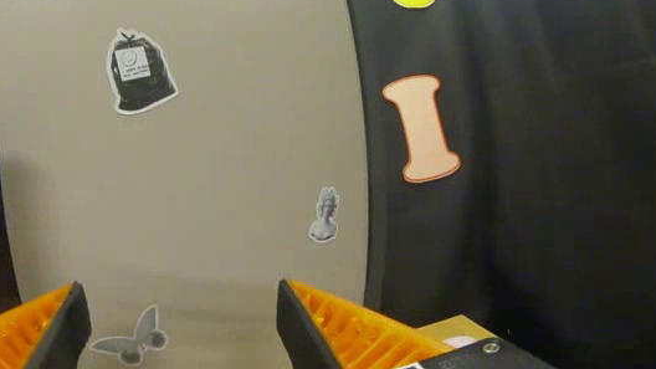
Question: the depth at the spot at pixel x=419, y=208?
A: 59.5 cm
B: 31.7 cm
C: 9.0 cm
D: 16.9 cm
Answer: B

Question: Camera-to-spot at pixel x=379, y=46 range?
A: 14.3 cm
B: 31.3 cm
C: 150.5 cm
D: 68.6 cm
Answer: B

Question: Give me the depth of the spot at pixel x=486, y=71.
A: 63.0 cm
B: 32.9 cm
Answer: B

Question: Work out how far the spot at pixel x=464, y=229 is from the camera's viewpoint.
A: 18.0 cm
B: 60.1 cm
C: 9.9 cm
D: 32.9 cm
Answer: D

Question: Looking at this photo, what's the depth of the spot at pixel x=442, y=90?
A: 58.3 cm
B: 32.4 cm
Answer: B

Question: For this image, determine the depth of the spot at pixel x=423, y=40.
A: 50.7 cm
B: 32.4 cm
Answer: B

